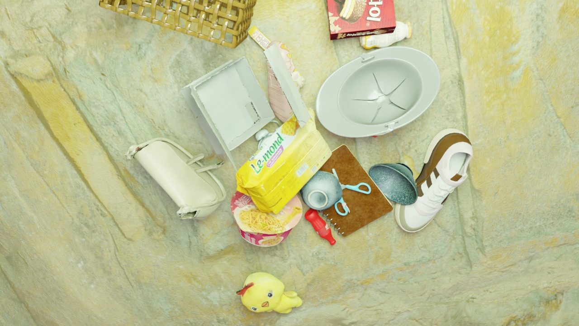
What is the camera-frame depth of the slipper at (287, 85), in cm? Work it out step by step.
Edge pixels: (269, 46), (304, 125)
True size parallel to the image plane ≈ 19.7 cm
Size in the image = √((304 - 269)² + (125 - 46)²) = 86 px
Focal length ≈ 420 px
Distance from the camera = focal length · true size / size in the image = 420 · 19.7 / 86 = 96.2 cm
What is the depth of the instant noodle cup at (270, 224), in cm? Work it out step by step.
Edge pixels: (231, 209), (302, 209)
True size parallel to the image plane ≈ 18.1 cm
Size in the image = 302 - 231 = 71 px
Distance from the camera = focal length · true size / size in the image = 420 · 18.1 / 71 = 107.1 cm
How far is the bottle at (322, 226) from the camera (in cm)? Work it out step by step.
Edge pixels: (307, 210), (335, 243)
True size parallel to the image plane ≈ 11.7 cm
Size in the image = √((335 - 307)² + (243 - 210)²) = 43 px
Distance from the camera = focal length · true size / size in the image = 420 · 11.7 / 43 = 114.3 cm
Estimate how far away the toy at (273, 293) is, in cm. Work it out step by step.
Edge pixels: (236, 293), (297, 293)
True size parallel to the image plane ≈ 17.3 cm
Size in the image = 297 - 236 = 61 px
Distance from the camera = focal length · true size / size in the image = 420 · 17.3 / 61 = 119.1 cm
